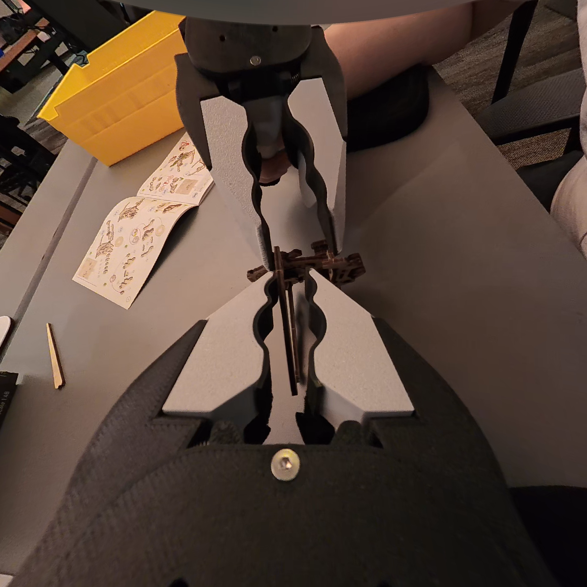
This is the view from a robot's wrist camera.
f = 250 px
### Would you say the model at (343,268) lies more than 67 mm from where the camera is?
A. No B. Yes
B.

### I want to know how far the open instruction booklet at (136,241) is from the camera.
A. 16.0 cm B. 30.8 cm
B.

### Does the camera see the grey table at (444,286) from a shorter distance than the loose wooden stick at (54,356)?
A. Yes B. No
A.

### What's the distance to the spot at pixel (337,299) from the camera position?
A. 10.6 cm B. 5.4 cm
A.

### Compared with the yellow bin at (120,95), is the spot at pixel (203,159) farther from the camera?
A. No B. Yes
A.

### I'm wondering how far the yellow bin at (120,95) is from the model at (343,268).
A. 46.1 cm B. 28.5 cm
A.

